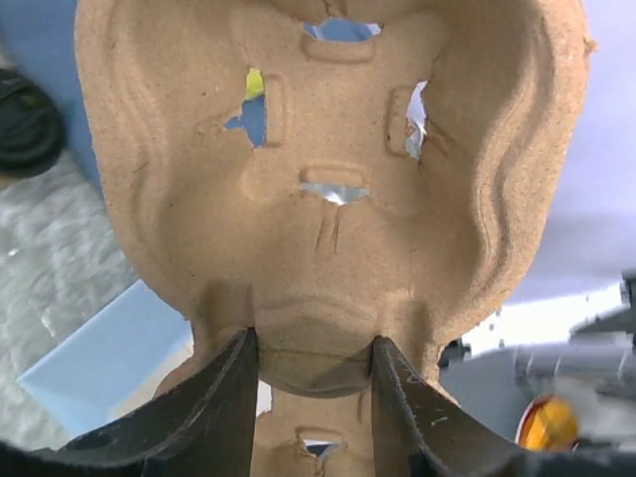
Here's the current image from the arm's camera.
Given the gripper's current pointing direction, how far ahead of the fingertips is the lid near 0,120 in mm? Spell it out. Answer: Two hundred sixty-eight millimetres
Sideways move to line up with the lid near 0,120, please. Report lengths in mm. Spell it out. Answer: Left: two hundred fifty-nine millimetres
